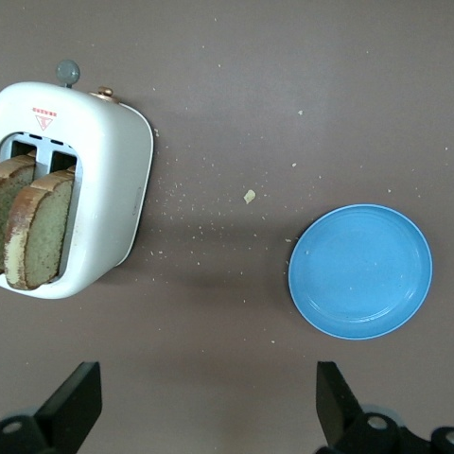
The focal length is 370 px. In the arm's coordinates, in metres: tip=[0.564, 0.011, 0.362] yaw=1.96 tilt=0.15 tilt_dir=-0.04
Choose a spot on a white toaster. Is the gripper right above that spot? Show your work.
White toaster: pixel (88, 131)
Where the gripper would land: (242, 216)
Error right in the image ≈ -0.139 m
Error up in the image ≈ 0.114 m
Image right, in the arm's axes = (cos(yaw), sin(yaw)) = (cos(1.96), sin(1.96)) = (-0.379, 0.925)
Image up, in the arm's axes = (-sin(yaw), cos(yaw)) = (-0.925, -0.379)
Move = error right × image right + error up × image up = -0.139 × (-0.379, 0.925) + 0.114 × (-0.925, -0.379) = (-0.053, -0.172) m
Target = tip + move = (0.564, 0.011) + (-0.053, -0.172) = (0.511, -0.161) m
Distance to move = √((-0.053)² + (-0.172)²) = 0.180 m
Lined up (within 0.02 m)? 0.180 ≥ 0.02, so no
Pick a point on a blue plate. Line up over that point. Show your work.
Blue plate: pixel (360, 262)
Where the gripper would land: (242, 216)
Error right in the image ≈ 0.169 m
Error up in the image ≈ -0.068 m
Image right, in the arm's axes = (cos(yaw), sin(yaw)) = (cos(1.96), sin(1.96)) = (-0.379, 0.925)
Image up, in the arm's axes = (-sin(yaw), cos(yaw)) = (-0.925, -0.379)
Move = error right × image right + error up × image up = 0.169 × (-0.379, 0.925) + (-0.068) × (-0.925, -0.379) = (-0.001, 0.182) m
Target = tip + move = (0.564, 0.011) + (-0.001, 0.182) = (0.563, 0.193) m
Distance to move = √((-0.001)² + 0.182²) = 0.182 m
Lined up before the move (within 0.02 m)? 0.182 ≥ 0.02, so no
